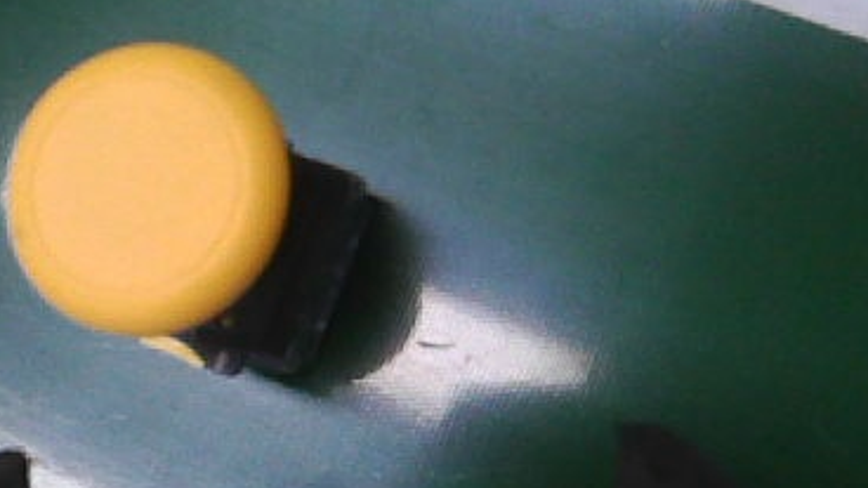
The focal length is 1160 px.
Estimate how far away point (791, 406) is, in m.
0.198
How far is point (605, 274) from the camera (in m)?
0.208
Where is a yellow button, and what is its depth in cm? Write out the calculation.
Pixel: (149, 161)
Opposite edges: (148, 43), (148, 335)
Apparent size = 335 - 43 = 292 px
True size ≈ 3.9 cm
Depth = focal length * true size / apparent size = 1160 * 3.9 / 292 = 15.5 cm
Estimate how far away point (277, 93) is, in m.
0.227
